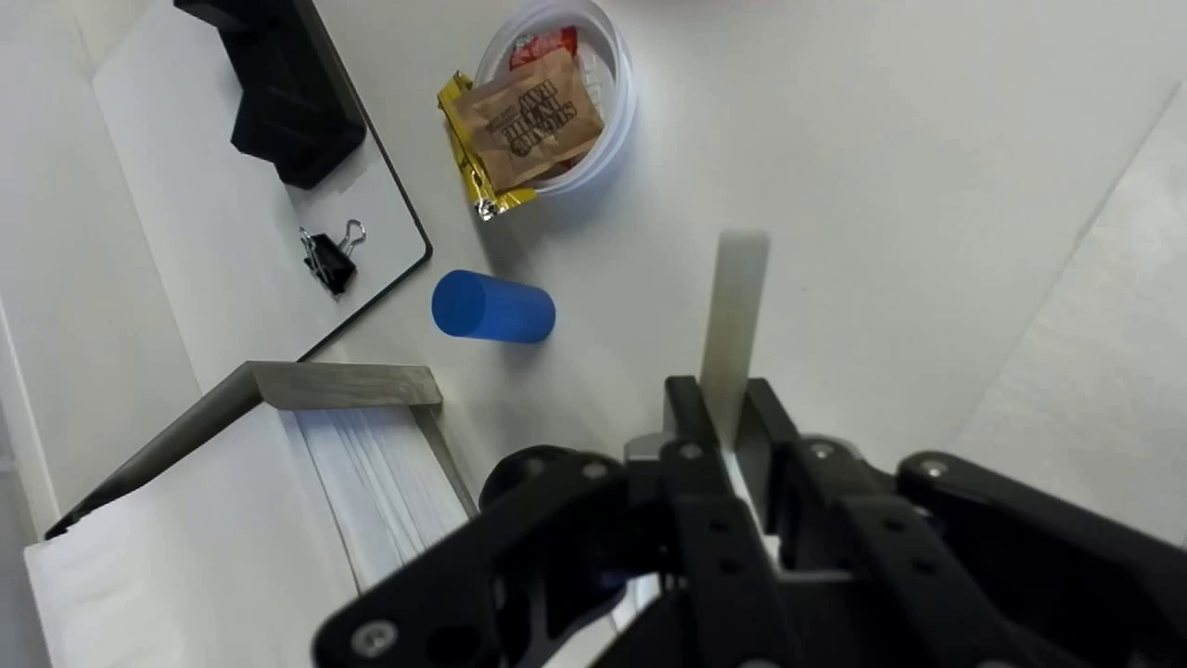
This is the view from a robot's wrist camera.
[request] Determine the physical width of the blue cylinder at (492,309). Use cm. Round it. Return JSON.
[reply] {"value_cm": 3}
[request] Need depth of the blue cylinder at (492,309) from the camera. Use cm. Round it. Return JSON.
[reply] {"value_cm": 30}
